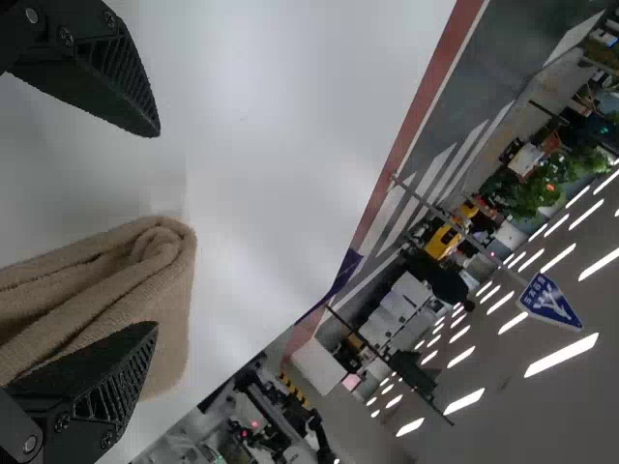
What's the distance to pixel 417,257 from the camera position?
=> 8.731 meters
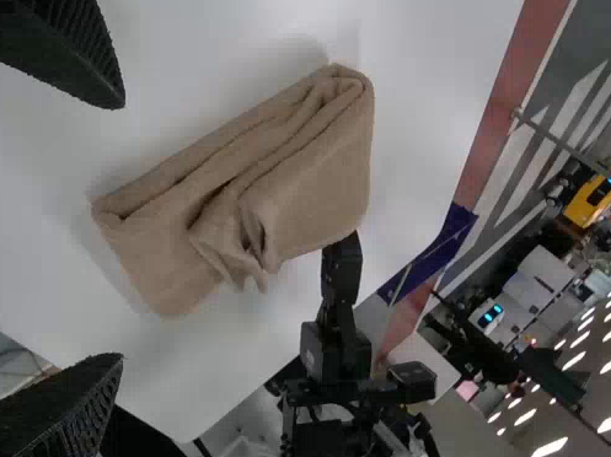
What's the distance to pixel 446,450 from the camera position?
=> 6.138 meters
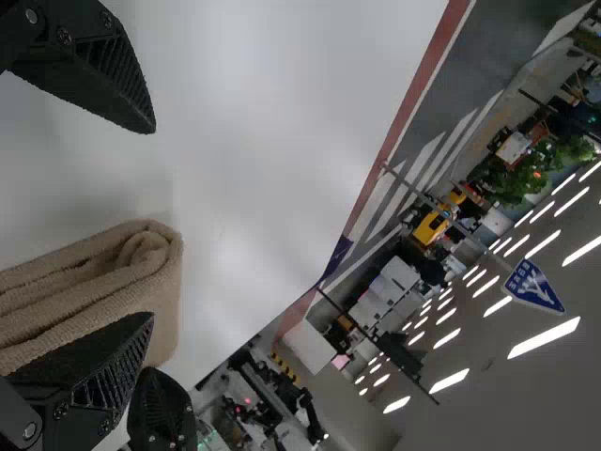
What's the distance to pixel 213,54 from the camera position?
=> 0.225 meters
